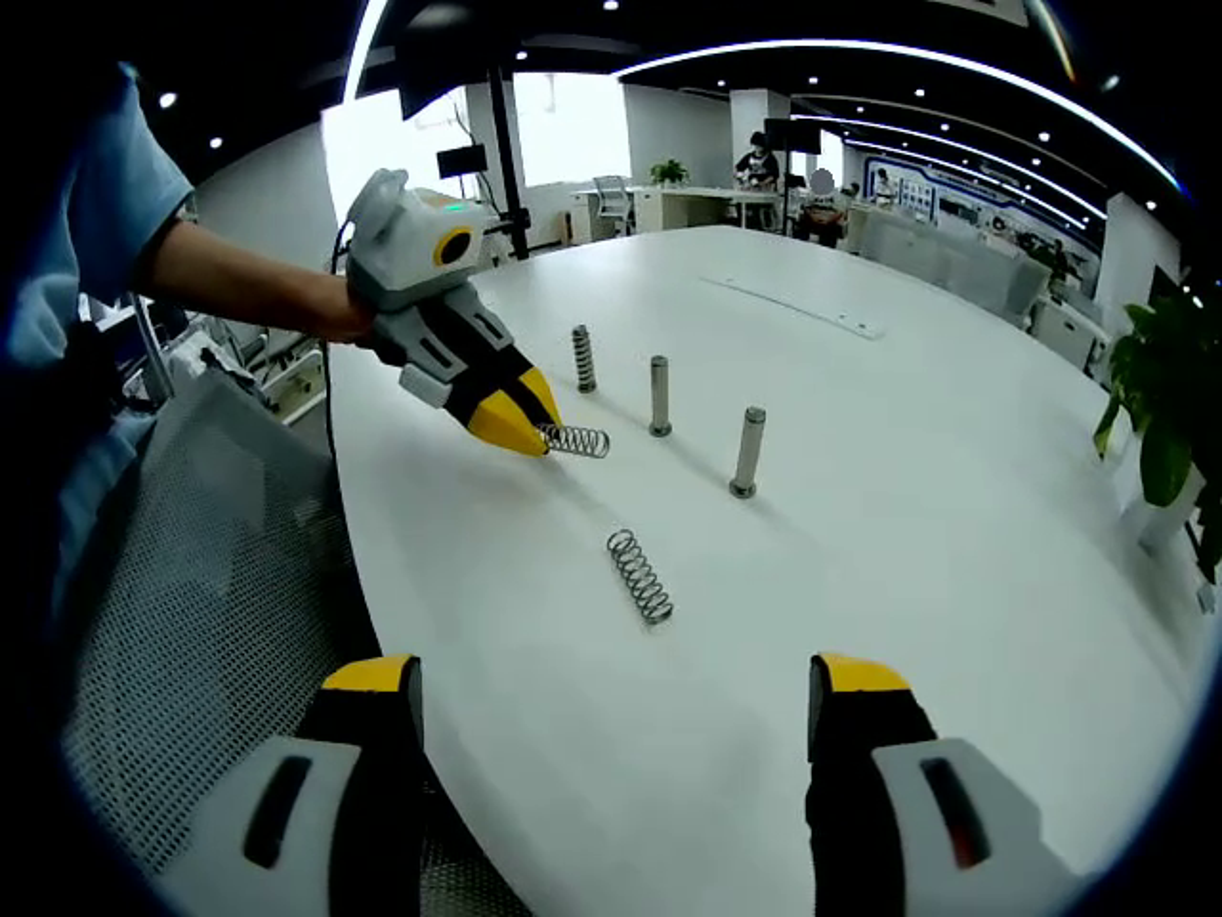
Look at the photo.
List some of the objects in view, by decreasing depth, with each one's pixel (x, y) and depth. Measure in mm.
gray mesh chair: [615, 201]; 3615 mm
green potted plant: [667, 172]; 3369 mm
black monitor: [470, 159]; 2987 mm
metal bolt: [659, 426]; 288 mm
metal bolt: [741, 486]; 238 mm

